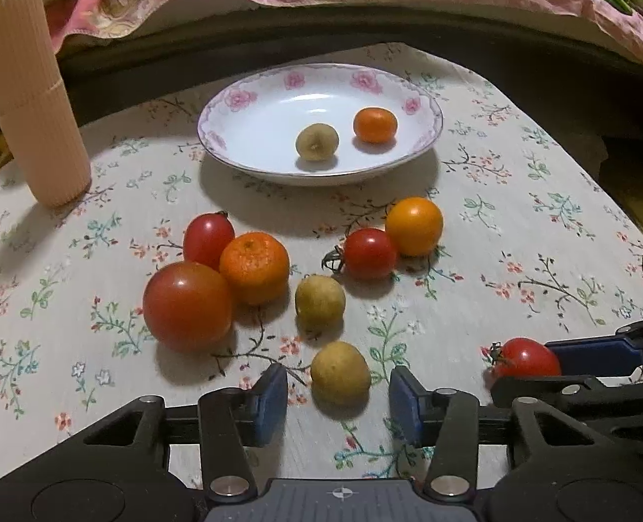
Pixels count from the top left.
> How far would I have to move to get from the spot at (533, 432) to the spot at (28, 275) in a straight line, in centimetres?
Roughly 28.7 cm
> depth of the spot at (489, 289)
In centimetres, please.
Roughly 19.2 cm
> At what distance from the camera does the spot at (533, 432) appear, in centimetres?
Roughly 6.7 cm
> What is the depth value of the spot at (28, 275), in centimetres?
Roughly 20.1 cm
